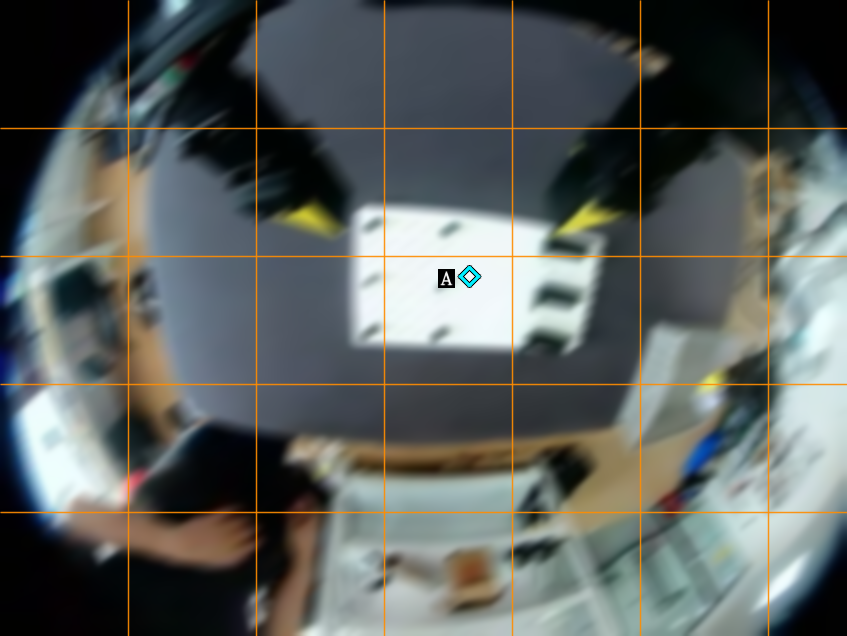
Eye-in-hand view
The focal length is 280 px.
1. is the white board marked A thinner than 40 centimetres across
yes
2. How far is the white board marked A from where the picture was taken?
Maybe 31.0 centimetres.
